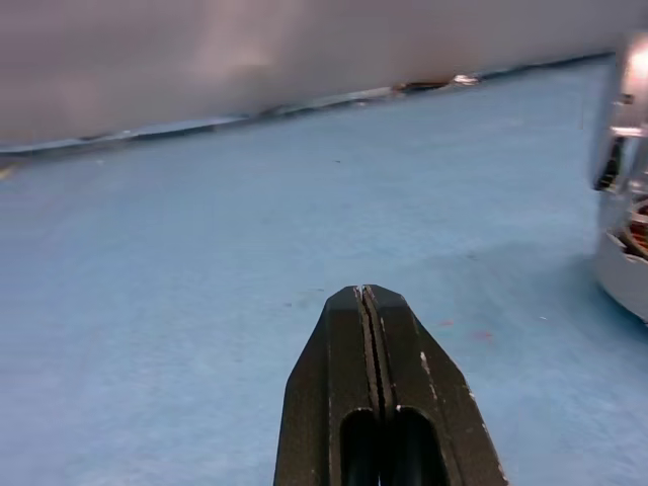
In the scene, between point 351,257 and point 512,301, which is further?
point 351,257

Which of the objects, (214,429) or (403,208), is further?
(403,208)

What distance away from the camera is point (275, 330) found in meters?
0.24

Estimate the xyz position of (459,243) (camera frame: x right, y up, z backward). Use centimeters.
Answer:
(9.3, 0.2, -27.7)

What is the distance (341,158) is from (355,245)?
187mm

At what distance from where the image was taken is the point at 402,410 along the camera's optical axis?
6.2 cm

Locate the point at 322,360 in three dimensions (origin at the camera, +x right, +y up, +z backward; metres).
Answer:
(-0.001, -0.021, -0.073)

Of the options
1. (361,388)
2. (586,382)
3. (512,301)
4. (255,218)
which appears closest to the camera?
(361,388)

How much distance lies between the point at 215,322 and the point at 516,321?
0.581 feet

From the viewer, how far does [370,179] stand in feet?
1.29

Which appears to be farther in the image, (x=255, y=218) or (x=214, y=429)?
(x=255, y=218)

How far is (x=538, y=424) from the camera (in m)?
0.16

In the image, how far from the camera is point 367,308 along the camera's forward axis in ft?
0.27

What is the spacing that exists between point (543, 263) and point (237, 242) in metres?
0.23

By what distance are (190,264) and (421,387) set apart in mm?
278

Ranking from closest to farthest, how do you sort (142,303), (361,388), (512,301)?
(361,388)
(512,301)
(142,303)

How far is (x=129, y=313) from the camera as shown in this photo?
0.27 m

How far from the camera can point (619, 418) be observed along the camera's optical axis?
6.29 inches

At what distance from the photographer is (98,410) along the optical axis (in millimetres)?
208

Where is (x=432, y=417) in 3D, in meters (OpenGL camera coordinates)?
(0.016, -0.026, -0.061)

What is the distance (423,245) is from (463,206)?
66 millimetres

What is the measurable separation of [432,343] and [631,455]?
5.33 inches

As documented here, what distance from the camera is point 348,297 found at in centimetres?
8.8
